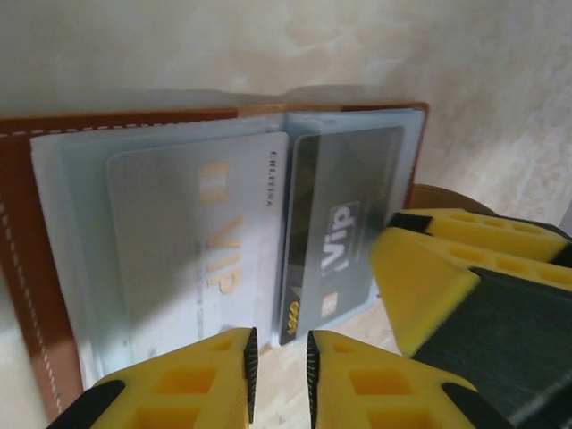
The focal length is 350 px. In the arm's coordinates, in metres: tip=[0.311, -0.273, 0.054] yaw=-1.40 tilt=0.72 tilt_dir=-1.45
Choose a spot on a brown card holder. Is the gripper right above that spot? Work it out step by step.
Brown card holder: at (27, 269)
Where the gripper would land: (225, 293)
Offset right in the picture ≈ -0.046 m
Offset up in the picture ≈ 0.027 m
Picture right, in the arm's axes = (cos(yaw), sin(yaw)) = (cos(-1.40), sin(-1.40)) = (0.170, -0.985)
Picture up, in the arm's axes = (-sin(yaw), cos(yaw)) = (0.985, 0.170)
Move = offset right × picture right + offset up × picture up = -0.046 × (0.170, -0.985) + 0.027 × (0.985, 0.170) = (0.019, 0.050) m
Target = tip + move = (0.311, -0.273) + (0.019, 0.050) = (0.330, -0.223) m
Distance to move = √(0.019² + 0.050²) = 0.053 m
Lined up (within 0.02 m)? 0.053 ≥ 0.02, so no
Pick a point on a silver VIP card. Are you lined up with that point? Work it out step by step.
Silver VIP card: at (192, 232)
Where the gripper would land: (225, 293)
Offset right in the picture ≈ -0.009 m
Offset up in the picture ≈ 0.026 m
Picture right, in the arm's axes = (cos(yaw), sin(yaw)) = (cos(-1.40), sin(-1.40)) = (0.170, -0.985)
Picture up, in the arm's axes = (-sin(yaw), cos(yaw)) = (0.985, 0.170)
Move = offset right × picture right + offset up × picture up = -0.009 × (0.170, -0.985) + 0.026 × (0.985, 0.170) = (0.024, 0.013) m
Target = tip + move = (0.311, -0.273) + (0.024, 0.013) = (0.335, -0.260) m
Distance to move = √(0.024² + 0.013²) = 0.027 m
Lined up (within 0.02 m)? 0.027 ≥ 0.02, so no
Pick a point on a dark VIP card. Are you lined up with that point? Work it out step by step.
Dark VIP card: at (344, 206)
Where the gripper would land: (225, 293)
Offset right in the picture ≈ 0.051 m
Offset up in the picture ≈ 0.017 m
Picture right, in the arm's axes = (cos(yaw), sin(yaw)) = (cos(-1.40), sin(-1.40)) = (0.170, -0.985)
Picture up, in the arm's axes = (-sin(yaw), cos(yaw)) = (0.985, 0.170)
Move = offset right × picture right + offset up × picture up = 0.051 × (0.170, -0.985) + 0.017 × (0.985, 0.170) = (0.025, -0.047) m
Target = tip + move = (0.311, -0.273) + (0.025, -0.047) = (0.336, -0.320) m
Distance to move = √(0.025² + (-0.047)²) = 0.053 m
Lined up (within 0.02 m)? 0.053 ≥ 0.02, so no
